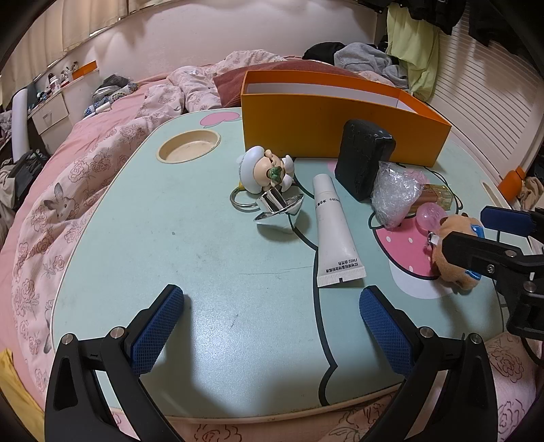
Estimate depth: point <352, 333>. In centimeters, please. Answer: 9.9 centimeters
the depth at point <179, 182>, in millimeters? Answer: 175 millimeters
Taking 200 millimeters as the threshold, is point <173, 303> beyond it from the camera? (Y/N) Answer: N
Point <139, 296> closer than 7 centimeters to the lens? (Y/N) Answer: N
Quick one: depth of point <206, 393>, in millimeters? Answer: 78 millimeters
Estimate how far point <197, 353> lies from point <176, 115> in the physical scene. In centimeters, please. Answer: 56.5 centimeters
